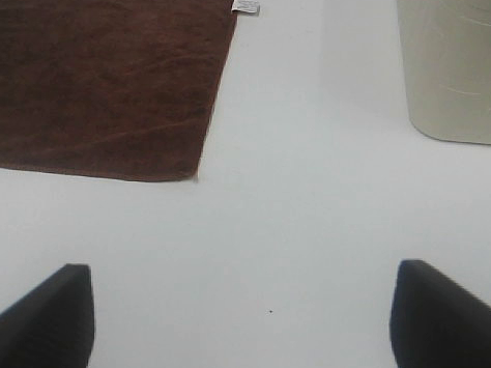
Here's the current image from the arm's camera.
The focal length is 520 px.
the bin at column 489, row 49 lateral displacement relative to the gripper ... right 18.2 cm
the bin offset from the gripper tips along pointing direction ... 27.2 cm
